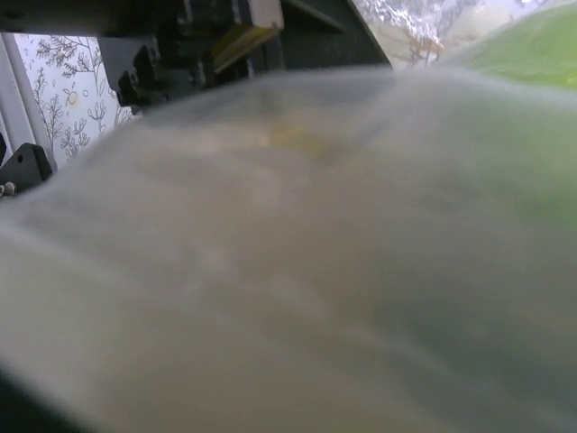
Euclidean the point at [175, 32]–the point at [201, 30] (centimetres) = 1.4
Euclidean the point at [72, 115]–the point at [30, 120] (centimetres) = 5.6
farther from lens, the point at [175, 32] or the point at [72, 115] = point at [72, 115]
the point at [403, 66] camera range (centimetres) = 15.4
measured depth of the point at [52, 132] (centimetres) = 25.9
